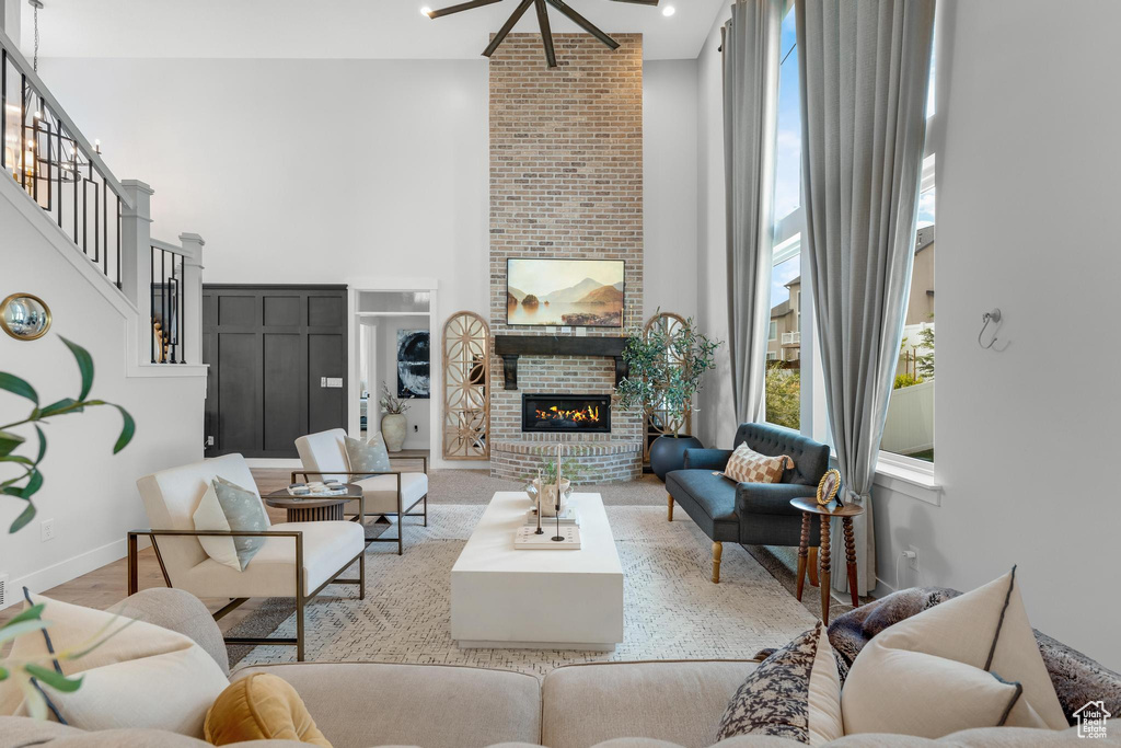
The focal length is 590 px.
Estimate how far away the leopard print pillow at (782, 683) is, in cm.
119.0
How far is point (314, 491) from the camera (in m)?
3.54
